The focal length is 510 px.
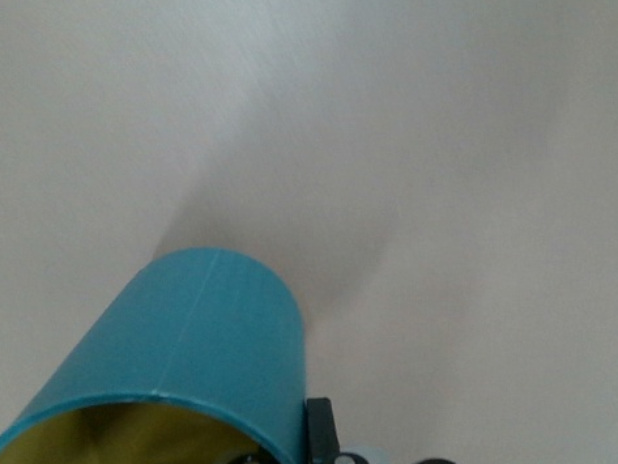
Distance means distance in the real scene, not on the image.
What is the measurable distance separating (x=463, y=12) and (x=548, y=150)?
0.07m

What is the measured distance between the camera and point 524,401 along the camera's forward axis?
23.7 cm

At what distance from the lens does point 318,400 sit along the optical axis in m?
0.16

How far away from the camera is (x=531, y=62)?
0.21 m

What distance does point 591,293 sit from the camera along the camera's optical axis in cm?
23.0

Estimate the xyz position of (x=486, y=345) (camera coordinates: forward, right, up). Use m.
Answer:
(0.232, 0.084, -0.054)

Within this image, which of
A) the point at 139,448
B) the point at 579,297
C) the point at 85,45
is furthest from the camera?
the point at 579,297

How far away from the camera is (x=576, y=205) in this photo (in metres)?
0.22

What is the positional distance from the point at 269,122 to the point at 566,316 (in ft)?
0.54

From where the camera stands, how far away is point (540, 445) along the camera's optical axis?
0.24 m

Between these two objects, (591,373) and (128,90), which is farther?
(591,373)

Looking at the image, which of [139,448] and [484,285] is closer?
[139,448]

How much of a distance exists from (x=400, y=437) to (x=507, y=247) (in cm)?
10.3

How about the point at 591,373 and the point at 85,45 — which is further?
the point at 591,373

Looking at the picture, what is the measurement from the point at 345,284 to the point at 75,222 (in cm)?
11.9

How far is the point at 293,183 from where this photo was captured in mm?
220

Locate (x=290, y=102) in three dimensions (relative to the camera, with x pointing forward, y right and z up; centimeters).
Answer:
(21.5, -0.7, 5.4)

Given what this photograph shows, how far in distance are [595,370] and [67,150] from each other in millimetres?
260

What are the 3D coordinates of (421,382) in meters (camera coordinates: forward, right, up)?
(0.234, 0.053, -0.071)

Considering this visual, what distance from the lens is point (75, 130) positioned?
215 millimetres

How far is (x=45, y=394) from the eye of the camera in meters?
0.12

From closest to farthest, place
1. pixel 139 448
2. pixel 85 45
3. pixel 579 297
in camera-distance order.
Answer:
pixel 139 448, pixel 85 45, pixel 579 297

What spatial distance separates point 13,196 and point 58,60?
0.06 metres
